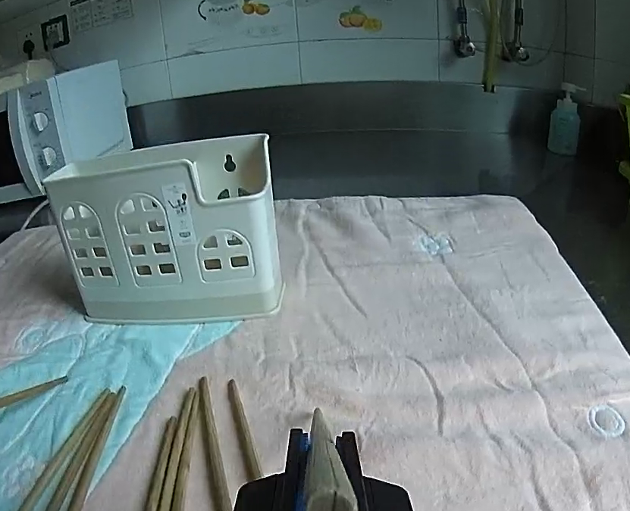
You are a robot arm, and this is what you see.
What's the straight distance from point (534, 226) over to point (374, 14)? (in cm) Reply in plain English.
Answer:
As the crow flies, point (534, 226) to point (374, 14) is 73.8 centimetres.
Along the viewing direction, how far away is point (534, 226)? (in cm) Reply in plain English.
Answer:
Point (534, 226) has a depth from the camera of 52.5 centimetres.
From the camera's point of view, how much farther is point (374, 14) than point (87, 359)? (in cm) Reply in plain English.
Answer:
Measured from the camera, point (374, 14) sits behind point (87, 359) by 65.0 centimetres.
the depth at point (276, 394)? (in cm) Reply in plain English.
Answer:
As far as I can tell, point (276, 394) is 31.0 centimetres from the camera.
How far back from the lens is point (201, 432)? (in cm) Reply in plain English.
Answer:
From the lens, point (201, 432) is about 28.3 centimetres away.
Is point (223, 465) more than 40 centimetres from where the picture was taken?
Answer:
No
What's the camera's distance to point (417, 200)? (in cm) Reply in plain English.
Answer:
Along the camera's viewing axis, point (417, 200) is 61.8 centimetres out.
